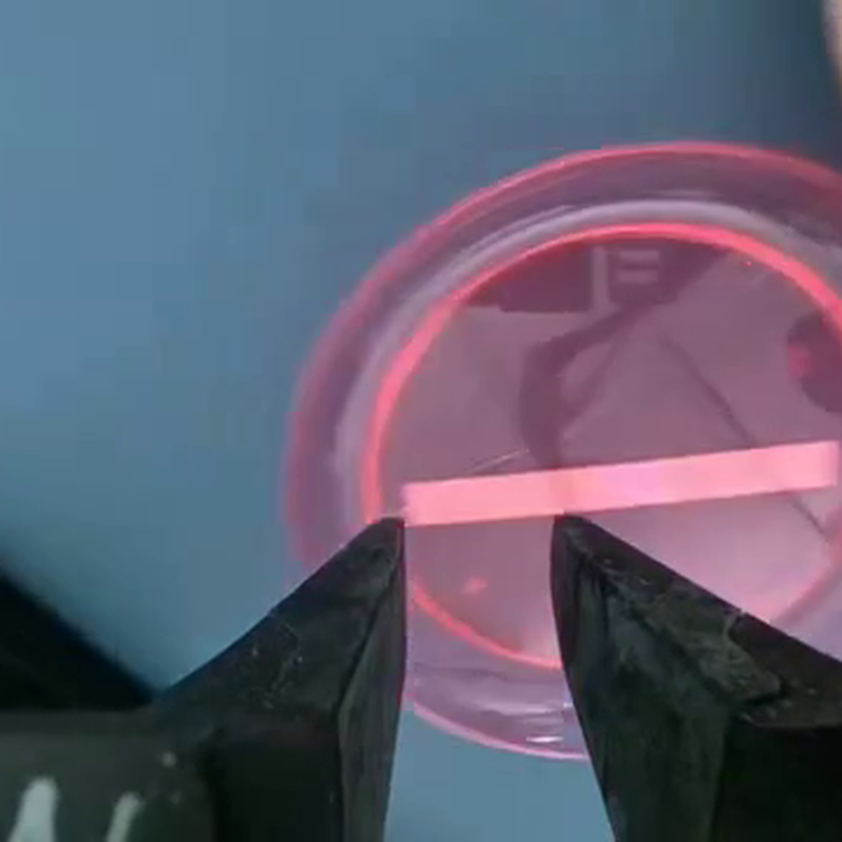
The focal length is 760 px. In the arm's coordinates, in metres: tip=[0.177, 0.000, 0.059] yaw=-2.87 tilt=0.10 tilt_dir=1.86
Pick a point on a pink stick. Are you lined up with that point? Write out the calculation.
Pink stick: pixel (623, 487)
Where the gripper would land: (466, 385)
Offset right in the picture ~ 0.038 m
Offset up in the picture ~ -0.026 m
Picture right, in the arm's axes = (cos(yaw), sin(yaw)) = (cos(-2.87), sin(-2.87)) = (-0.963, -0.268)
Picture up, in the arm's axes = (-sin(yaw), cos(yaw)) = (0.268, -0.963)
Move = offset right * picture right + offset up * picture up = 0.038 * (-0.963, -0.268) + (-0.026) * (0.268, -0.963) = (-0.044, 0.015) m
Goal = tip + move = (0.177, 0.000) + (-0.044, 0.015) = (0.133, 0.015) m
Length of the move = sqrt((-0.044)**2 + 0.015**2) = 0.046 m
Lined up (within 0.02 m)? 0.046 >= 0.02, so no
